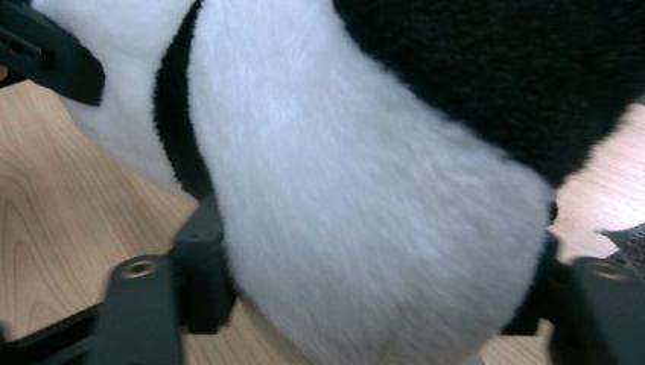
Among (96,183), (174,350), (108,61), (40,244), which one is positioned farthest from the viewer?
(96,183)

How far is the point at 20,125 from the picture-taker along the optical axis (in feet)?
1.066

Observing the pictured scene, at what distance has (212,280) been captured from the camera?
0.072 metres

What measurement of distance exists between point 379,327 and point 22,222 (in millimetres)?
293

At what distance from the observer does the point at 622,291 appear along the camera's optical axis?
0.208ft

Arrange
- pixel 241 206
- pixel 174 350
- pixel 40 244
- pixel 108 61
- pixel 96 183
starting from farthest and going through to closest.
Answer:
pixel 96 183, pixel 40 244, pixel 108 61, pixel 241 206, pixel 174 350

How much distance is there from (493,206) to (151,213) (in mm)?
244

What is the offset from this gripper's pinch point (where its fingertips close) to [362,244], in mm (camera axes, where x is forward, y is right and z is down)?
(-58, -2, 4)

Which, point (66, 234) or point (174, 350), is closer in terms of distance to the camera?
point (174, 350)

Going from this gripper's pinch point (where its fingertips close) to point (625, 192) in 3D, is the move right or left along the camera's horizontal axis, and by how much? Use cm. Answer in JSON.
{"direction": "right", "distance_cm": 21.0}

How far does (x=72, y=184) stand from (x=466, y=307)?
0.309 meters

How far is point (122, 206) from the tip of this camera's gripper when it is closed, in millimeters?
208

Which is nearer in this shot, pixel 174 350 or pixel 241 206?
pixel 174 350

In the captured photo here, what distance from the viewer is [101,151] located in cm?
29.2

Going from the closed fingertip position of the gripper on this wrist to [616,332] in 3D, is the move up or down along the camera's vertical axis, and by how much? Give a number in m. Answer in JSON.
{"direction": "down", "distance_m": 0.018}

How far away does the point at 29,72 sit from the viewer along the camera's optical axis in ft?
0.417

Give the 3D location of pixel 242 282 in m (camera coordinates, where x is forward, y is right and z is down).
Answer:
(0.074, -0.018, 0.022)

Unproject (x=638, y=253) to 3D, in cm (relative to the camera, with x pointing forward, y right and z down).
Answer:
(14.2, 13.7, 3.1)

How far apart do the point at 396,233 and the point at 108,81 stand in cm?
13.2

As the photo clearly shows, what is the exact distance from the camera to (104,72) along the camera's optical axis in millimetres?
129

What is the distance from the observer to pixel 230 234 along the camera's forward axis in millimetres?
72

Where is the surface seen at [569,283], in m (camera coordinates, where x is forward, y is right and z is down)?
(0.068, 0.051, 0.021)

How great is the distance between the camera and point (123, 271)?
0.065 meters

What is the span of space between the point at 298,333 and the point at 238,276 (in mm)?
18

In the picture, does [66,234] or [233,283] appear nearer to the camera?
[233,283]

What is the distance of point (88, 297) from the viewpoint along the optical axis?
0.198 m

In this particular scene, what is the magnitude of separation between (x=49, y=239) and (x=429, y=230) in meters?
0.275
